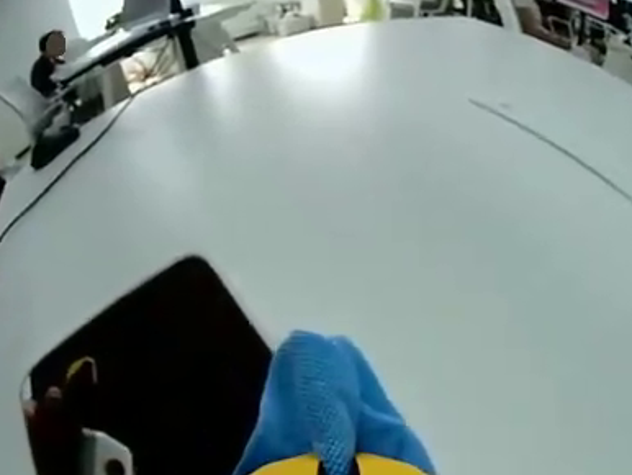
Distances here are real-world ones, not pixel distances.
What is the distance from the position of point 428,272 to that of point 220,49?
83.04 inches

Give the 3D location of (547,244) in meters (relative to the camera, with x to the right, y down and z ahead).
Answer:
(0.148, -0.002, 0.187)

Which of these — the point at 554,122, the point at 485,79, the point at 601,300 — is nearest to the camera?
the point at 601,300

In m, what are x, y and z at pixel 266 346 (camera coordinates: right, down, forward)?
(-0.024, 0.051, 0.157)

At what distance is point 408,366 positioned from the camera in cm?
14.5

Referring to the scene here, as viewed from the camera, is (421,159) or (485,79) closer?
(421,159)

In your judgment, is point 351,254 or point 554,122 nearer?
point 351,254

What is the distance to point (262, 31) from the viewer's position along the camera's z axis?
427.5 centimetres

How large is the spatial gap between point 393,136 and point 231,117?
17.9 centimetres

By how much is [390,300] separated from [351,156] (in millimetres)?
138

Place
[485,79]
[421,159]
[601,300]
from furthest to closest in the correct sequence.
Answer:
[485,79], [421,159], [601,300]

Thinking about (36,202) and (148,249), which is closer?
(148,249)

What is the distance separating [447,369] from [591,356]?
0.284 feet

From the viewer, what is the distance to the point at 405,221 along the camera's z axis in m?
0.211

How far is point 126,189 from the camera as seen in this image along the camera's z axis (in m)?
0.290

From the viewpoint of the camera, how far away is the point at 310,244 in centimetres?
20.5

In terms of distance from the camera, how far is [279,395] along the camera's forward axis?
0.119 metres

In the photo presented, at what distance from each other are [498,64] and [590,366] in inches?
19.66

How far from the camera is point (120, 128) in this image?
1.381 ft

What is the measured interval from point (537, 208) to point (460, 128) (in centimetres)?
11.7

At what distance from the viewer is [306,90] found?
383mm

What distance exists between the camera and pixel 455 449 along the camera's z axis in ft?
0.378

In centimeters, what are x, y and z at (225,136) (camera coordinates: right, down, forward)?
(-8.8, -10.2, 32.5)
